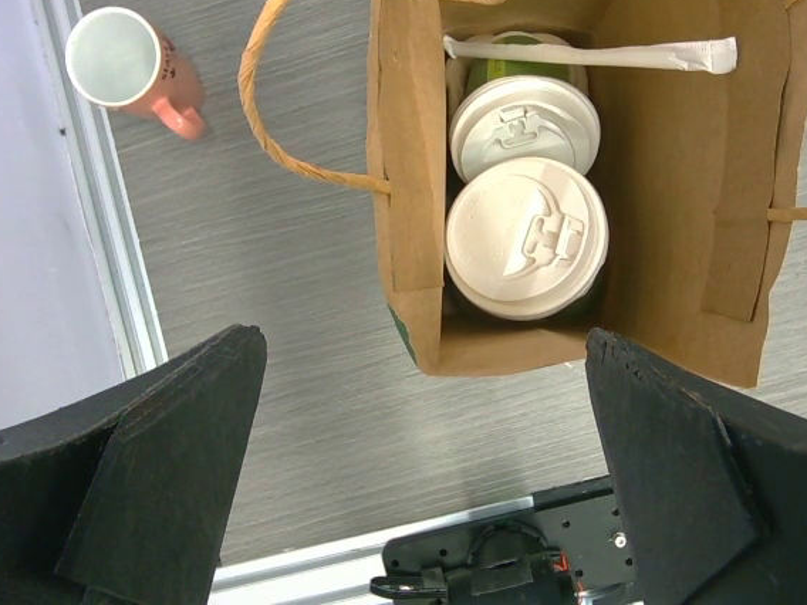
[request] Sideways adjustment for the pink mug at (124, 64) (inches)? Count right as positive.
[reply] -8.8
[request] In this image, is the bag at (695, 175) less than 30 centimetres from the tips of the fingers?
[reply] yes
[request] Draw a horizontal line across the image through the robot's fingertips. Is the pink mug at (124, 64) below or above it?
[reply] above
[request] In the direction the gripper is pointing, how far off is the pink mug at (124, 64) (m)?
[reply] 0.297
